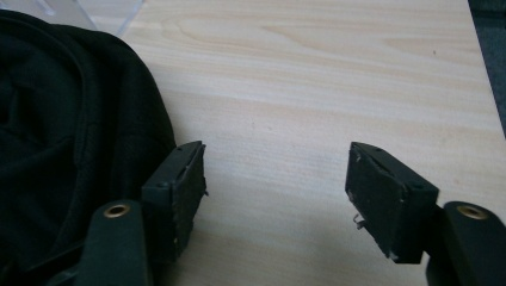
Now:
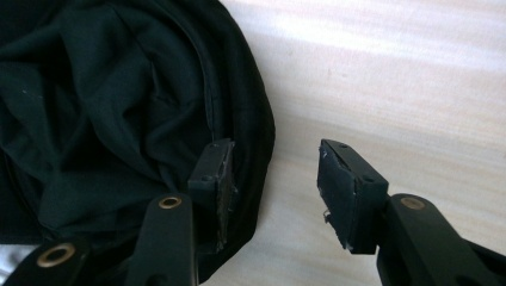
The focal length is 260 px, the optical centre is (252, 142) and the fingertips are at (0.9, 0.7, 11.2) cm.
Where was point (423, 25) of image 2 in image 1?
[340, 83]
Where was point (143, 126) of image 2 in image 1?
out of view
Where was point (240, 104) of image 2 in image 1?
[126, 127]
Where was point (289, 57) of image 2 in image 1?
[209, 112]
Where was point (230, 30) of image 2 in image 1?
[133, 61]
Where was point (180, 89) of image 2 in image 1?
[54, 129]
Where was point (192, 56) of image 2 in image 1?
[76, 84]
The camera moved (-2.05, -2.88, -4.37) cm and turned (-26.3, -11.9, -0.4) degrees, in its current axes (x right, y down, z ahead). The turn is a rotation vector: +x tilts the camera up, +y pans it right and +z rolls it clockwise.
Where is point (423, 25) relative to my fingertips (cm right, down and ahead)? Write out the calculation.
Same point in image 1: (340, 83)
Lens distortion: small
Without the rotation = (340, 83) rotated by (26.3, 11.9, 0.4) degrees = (444, -87)
Parallax in y = -87 - 25 = -112 px
Pixels from centre = -87 - 142 = -229 px
Depth = (focal length · move down - pixels from centre · move ahead) / parallax = (260 · (-2.88) - (-229) · (-4.37)) / (-112) = (-748.8 - 1000.73) / (-112) = -1749.53 / (-112) = 15.6 cm
Right of the camera = (x - centre x) · depth / focal length = (423 - 252) · 15.6 / 260 = 10.3 cm
Down from the camera = (y - centre y) · depth / focal length = (25 - 142) · 15.6 / 260 = -7.0 cm
Offset = (right, down, depth) - fingertips = (10.3, -7.0, 15.6) - (0.9, 0.7, 11.2) = (9.4, -7.7, 4.4) cm
If I closed now, would that point be between the fingertips? no
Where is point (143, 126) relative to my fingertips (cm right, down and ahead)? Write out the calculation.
Same point in image 1: out of view, so can't triangulate
Depth ≈ 14.6 cm
Right of the camera = (x - centre x) · depth / focal length = (143 - 252) · 14.6 / 260 = -6.1 cm
Down from the camera = (y - centre y) · depth / focal length = (126 - 142) · 14.6 / 260 = -0.9 cm
Offset = (right, down, depth) - fingertips = (-6.1, -0.9, 14.6) - (0.9, 0.7, 11.2) = (-7.0, -1.6, 3.4) cm
If I closed now, would that point be between the fingertips? no
